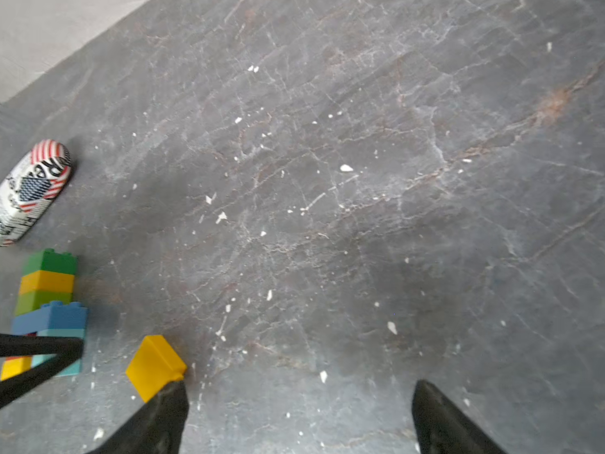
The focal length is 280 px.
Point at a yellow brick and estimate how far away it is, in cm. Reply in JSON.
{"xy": [157, 366], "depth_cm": 20.6}
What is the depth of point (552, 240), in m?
0.14
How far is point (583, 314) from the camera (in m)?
0.13
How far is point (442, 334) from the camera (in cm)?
15.0
